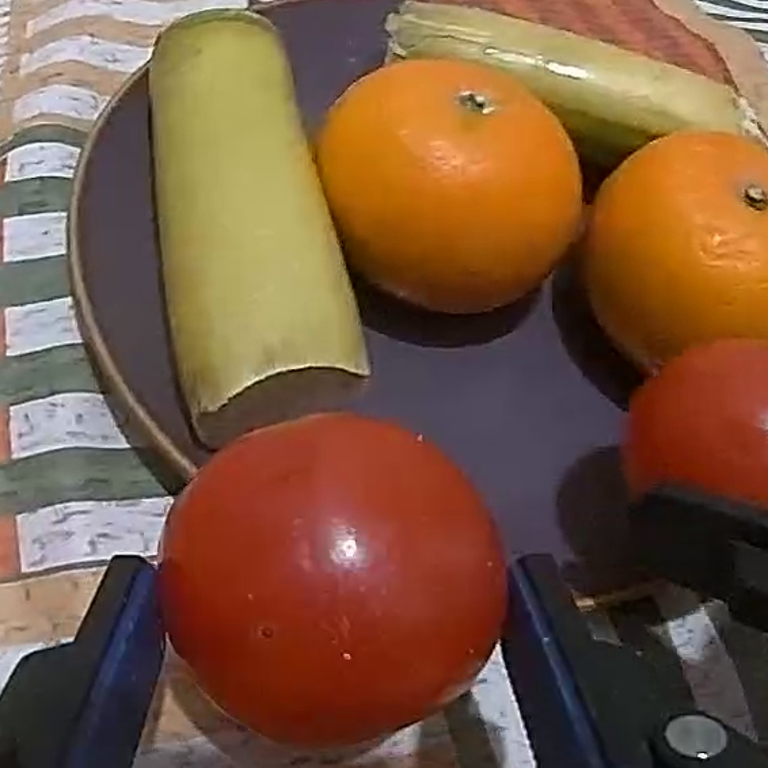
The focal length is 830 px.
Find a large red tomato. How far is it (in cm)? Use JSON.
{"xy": [331, 562], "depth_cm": 9.9}
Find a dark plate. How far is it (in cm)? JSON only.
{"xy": [520, 390], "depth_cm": 19.5}
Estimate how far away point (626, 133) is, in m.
0.211
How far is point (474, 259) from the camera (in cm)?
17.6
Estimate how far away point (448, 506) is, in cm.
10.8
